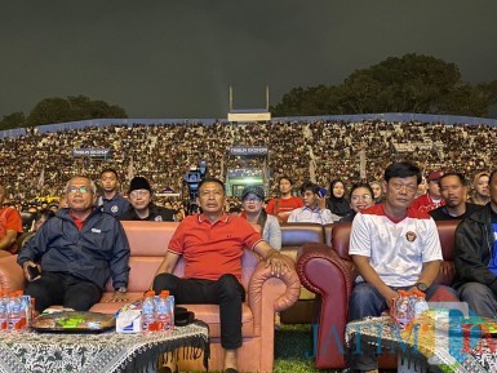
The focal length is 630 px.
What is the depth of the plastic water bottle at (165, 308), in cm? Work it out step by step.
Endpoints: (164, 290), (167, 331)
Actual span ≈ 20.5 cm
Span in pixels = √((167 − 164)² + (331 − 290)²) = 41 px
Distance = focal length × actual span ÷ span in pixels = 630 × 20.5 ÷ 41 = 315.0 cm
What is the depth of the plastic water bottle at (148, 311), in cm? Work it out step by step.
Endpoints: (148, 290), (148, 332)
Actual span ≈ 20.6 cm
Span in pixels = 332 − 290 = 42 px
Distance = focal length × actual span ÷ span in pixels = 630 × 20.6 ÷ 42 = 309.0 cm
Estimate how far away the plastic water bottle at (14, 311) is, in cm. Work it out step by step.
Endpoints: (14, 291), (12, 331)
Actual span ≈ 19.9 cm
Span in pixels = √((14 − 12)² + (331 − 291)²) = 40 px
Distance = focal length × actual span ÷ span in pixels = 630 × 19.9 ÷ 40 = 313.4 cm
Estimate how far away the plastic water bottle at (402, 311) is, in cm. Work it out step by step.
Endpoints: (401, 289), (402, 329)
Actual span ≈ 19.8 cm
Span in pixels = √((402 − 401)² + (329 − 289)²) = 40 px
Distance = focal length × actual span ÷ span in pixels = 630 × 19.8 ÷ 40 = 311.9 cm
